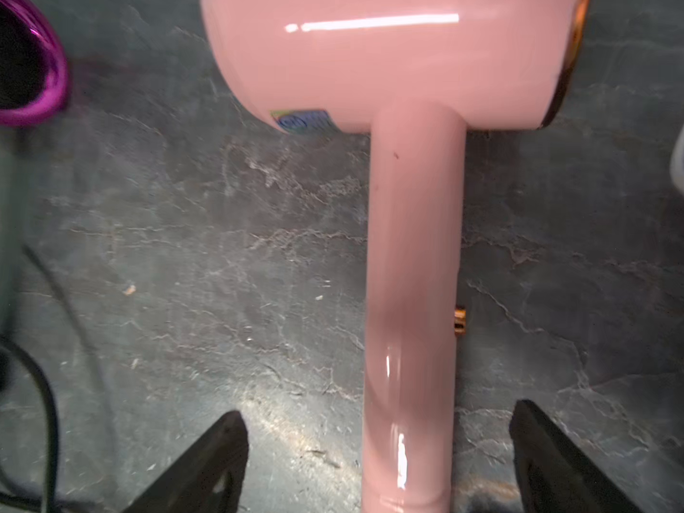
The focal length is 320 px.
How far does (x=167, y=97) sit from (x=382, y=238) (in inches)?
6.60

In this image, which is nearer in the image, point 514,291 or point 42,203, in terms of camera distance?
point 514,291

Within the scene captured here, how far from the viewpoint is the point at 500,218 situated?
13.2cm

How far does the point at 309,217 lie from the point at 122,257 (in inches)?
4.84

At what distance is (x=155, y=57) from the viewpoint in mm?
204

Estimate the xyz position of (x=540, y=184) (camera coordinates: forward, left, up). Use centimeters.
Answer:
(12.7, -8.4, 2.8)

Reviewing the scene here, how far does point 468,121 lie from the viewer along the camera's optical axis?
10.0 centimetres

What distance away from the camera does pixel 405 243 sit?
10.7cm

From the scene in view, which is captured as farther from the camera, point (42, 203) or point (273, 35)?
point (42, 203)

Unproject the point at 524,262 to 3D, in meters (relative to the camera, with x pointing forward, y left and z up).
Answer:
(0.128, -0.077, -0.002)

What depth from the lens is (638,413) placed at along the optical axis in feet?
0.37

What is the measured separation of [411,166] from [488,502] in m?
0.13

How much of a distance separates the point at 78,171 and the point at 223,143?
109 millimetres

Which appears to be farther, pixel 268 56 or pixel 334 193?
pixel 334 193

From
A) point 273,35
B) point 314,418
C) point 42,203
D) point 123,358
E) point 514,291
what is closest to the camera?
point 273,35

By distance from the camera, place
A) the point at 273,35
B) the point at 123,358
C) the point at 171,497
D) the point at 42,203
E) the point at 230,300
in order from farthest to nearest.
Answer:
the point at 42,203 → the point at 123,358 → the point at 230,300 → the point at 273,35 → the point at 171,497

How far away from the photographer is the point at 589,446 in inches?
4.63

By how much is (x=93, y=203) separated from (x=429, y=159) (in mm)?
215

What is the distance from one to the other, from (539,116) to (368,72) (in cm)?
5.3

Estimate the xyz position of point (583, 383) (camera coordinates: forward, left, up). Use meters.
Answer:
(0.119, -0.096, -0.047)

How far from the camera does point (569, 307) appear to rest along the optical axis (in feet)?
0.40

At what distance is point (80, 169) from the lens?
22.2 centimetres

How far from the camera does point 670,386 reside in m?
0.11
